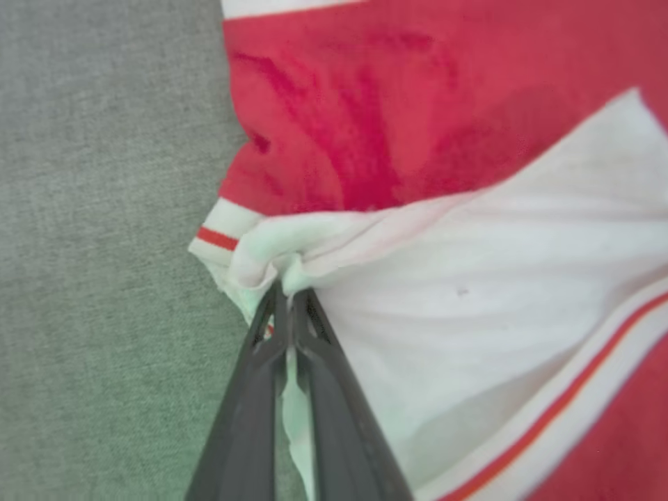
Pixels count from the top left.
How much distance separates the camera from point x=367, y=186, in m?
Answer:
About 0.105 metres.
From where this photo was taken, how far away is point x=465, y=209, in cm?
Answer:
10.8 centimetres.
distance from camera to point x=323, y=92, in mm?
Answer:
Close to 103 millimetres.
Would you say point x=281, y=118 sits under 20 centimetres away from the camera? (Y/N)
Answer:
Y
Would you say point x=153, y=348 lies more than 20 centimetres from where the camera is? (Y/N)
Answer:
N
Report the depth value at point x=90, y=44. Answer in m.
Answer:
Looks like 0.097 metres.
